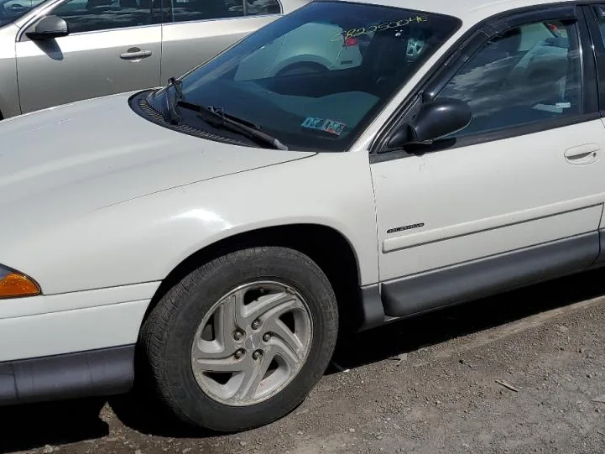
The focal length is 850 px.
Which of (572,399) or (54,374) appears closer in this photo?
(54,374)

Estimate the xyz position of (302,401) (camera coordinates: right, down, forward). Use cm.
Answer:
(0, 73, 358)

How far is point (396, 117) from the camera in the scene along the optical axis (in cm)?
346

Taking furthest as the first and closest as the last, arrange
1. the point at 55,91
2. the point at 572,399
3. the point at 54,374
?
1. the point at 55,91
2. the point at 572,399
3. the point at 54,374

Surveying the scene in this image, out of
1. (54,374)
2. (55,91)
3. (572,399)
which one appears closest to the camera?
(54,374)

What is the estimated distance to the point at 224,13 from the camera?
7890 mm

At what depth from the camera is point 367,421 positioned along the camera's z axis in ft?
11.6

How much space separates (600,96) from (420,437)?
1.82 meters

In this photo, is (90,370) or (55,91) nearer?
(90,370)

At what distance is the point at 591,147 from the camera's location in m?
3.86

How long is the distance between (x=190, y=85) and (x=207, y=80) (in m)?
0.09

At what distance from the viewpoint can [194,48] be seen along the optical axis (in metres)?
7.55

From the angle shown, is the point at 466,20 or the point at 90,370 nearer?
the point at 90,370

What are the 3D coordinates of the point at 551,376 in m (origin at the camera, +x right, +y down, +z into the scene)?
(1.14, 0.69, 3.87)

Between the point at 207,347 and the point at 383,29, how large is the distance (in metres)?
1.68

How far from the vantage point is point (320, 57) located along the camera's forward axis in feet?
13.2

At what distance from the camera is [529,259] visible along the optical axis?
3850 mm

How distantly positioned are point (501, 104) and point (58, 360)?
213 centimetres

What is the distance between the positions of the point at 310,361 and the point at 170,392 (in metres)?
0.58

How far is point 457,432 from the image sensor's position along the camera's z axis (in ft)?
11.3

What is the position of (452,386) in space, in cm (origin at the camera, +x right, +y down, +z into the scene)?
(67, 71, 379)

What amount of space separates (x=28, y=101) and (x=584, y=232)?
483 cm

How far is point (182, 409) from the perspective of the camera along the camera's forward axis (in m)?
3.21
